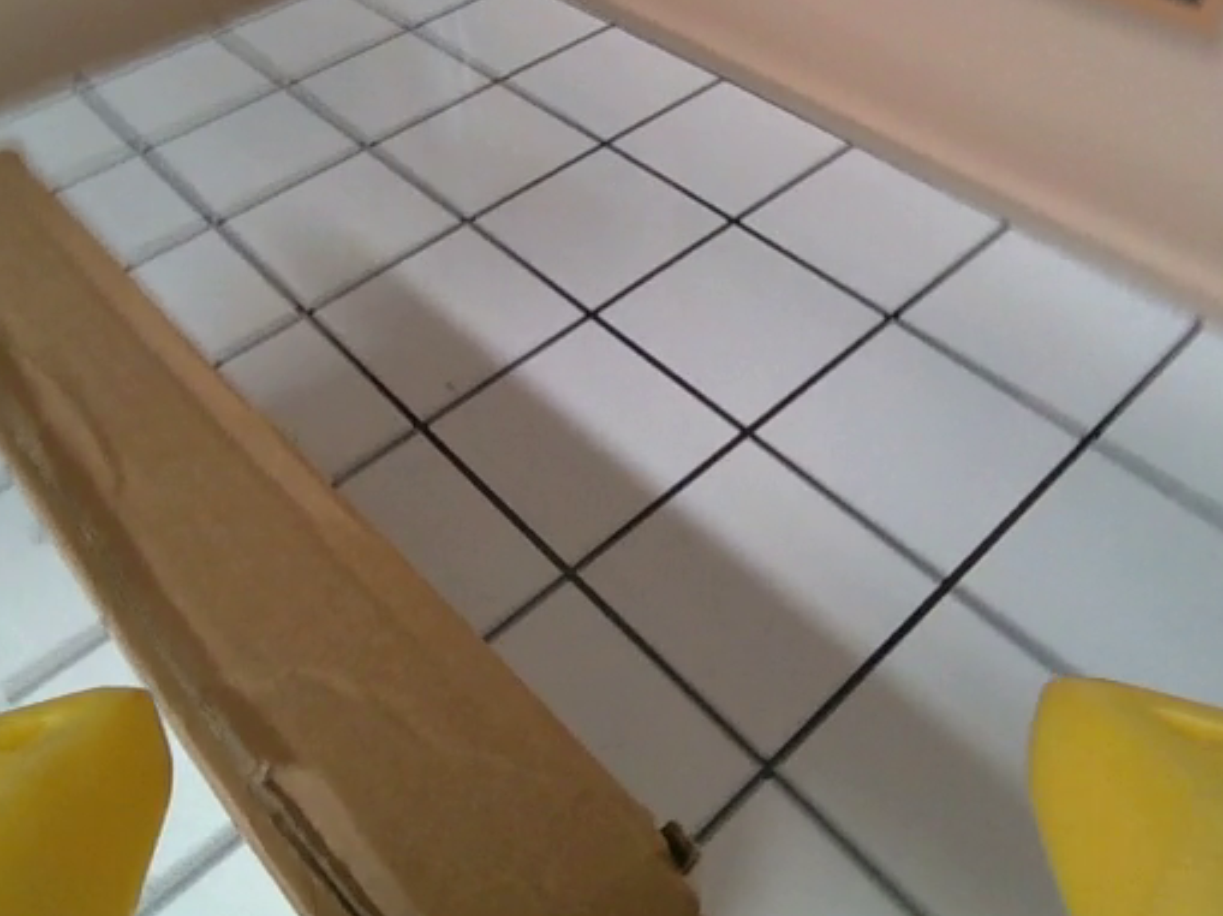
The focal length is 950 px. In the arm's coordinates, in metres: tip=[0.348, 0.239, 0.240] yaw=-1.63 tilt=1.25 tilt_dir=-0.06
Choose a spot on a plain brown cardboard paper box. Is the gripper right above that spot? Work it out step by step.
Plain brown cardboard paper box: at (424, 809)
Spot straight below the gripper: (598, 909)
Gap right in the image ≈ -0.025 m
Gap up in the image ≈ 0.013 m
Image right, in the arm's axes = (cos(yaw), sin(yaw)) = (cos(-1.63), sin(-1.63)) = (-0.059, -0.998)
Image up, in the arm's axes = (-sin(yaw), cos(yaw)) = (0.998, -0.059)
Move = gap right × image right + gap up × image up = -0.025 × (-0.059, -0.998) + 0.013 × (0.998, -0.059) = (0.014, 0.024) m
Target = tip + move = (0.348, 0.239) + (0.014, 0.024) = (0.362, 0.263) m
Distance to move = √(0.014² + 0.024²) = 0.028 m
Lined up (within 0.02 m)? 0.028 ≥ 0.02, so no
